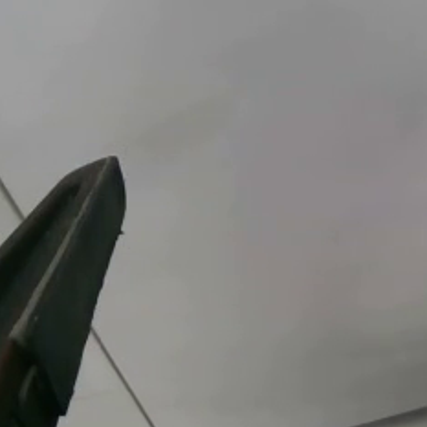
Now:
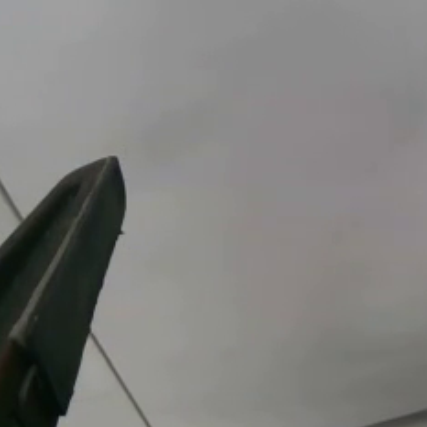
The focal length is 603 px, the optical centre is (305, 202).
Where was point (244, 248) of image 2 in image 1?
[245, 246]
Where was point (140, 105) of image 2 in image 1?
[140, 104]
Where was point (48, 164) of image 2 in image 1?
[48, 162]
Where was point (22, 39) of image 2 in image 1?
[22, 38]
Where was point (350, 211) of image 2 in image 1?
[352, 209]
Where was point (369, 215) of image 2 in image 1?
[370, 213]
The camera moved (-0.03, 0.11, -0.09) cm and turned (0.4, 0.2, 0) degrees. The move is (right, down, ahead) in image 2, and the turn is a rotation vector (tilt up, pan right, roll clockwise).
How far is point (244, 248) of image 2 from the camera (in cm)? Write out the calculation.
Match in image 1: (245, 246)
Lens distortion: small
Corrected for the turn = (245, 246) rotated by (-0.4, -0.2, 0) degrees = (243, 250)
Parallax in y = 250 - 248 = 2 px, too small to triangulate
Estimated depth ≈ 27.8 cm
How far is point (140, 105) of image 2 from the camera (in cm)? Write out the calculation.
Match in image 1: (140, 104)
Lens distortion: small
Corrected for the turn = (140, 104) rotated by (-0.4, -0.2, 0) degrees = (138, 108)
Parallax in y = 108 - 105 = 3 px, too small to triangulate
Estimated depth ≈ 19.5 cm
